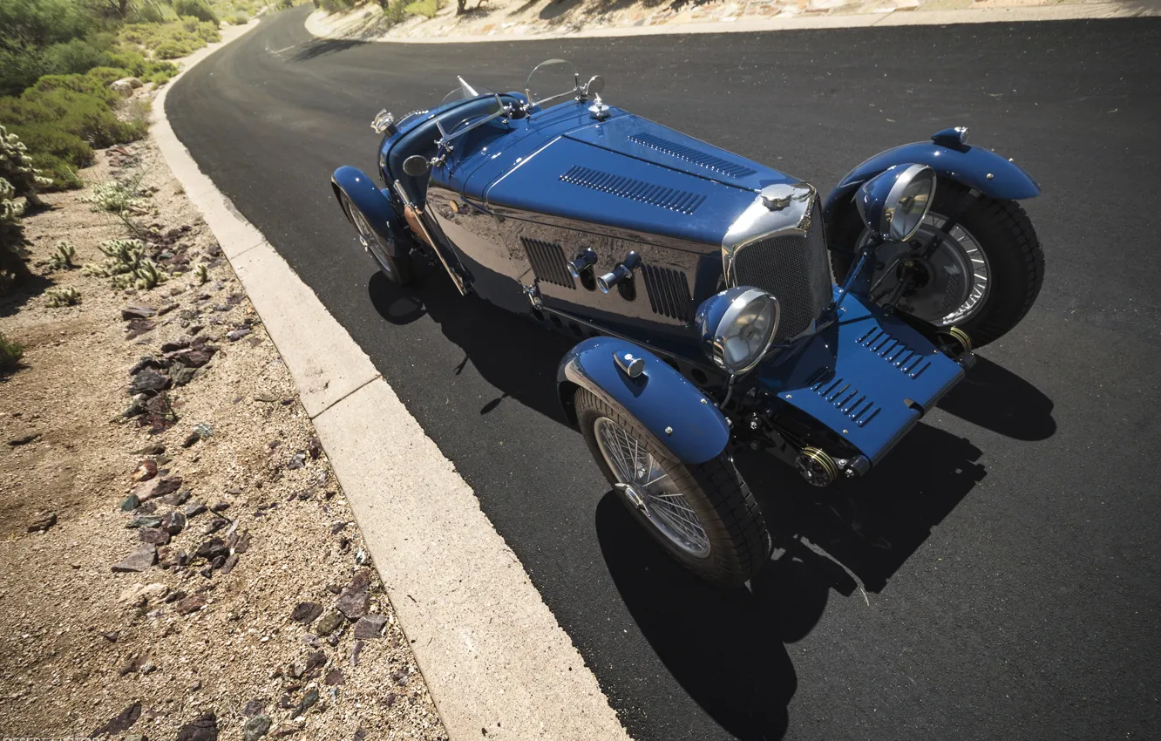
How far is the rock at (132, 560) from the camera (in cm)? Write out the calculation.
Endpoints: (114, 571), (154, 545)
Real size ≈ 29.4 cm
Apparent size = √((154 - 114)² + (571 - 545)²) = 48 px
Focal length ≈ 530 px
Distance = focal length · real size / apparent size = 530 · 29.4 / 48 = 324.6 cm
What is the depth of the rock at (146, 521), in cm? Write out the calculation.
Endpoints: (126, 524), (160, 524)
Real size ≈ 22.7 cm
Apparent size = 160 - 126 = 34 px
Distance = focal length · real size / apparent size = 530 · 22.7 / 34 = 353.9 cm
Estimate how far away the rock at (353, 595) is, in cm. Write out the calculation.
Endpoints: (369, 571), (336, 608)
Real size ≈ 27.3 cm
Apparent size = √((369 - 336)² + (608 - 571)²) = 50 px
Distance = focal length · real size / apparent size = 530 · 27.3 / 50 = 289.4 cm
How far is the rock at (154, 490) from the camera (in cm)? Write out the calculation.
Endpoints: (133, 493), (182, 478)
Real size ≈ 35.5 cm
Apparent size = √((182 - 133)² + (493 - 478)²) = 51 px
Distance = focal length · real size / apparent size = 530 · 35.5 / 51 = 368.9 cm
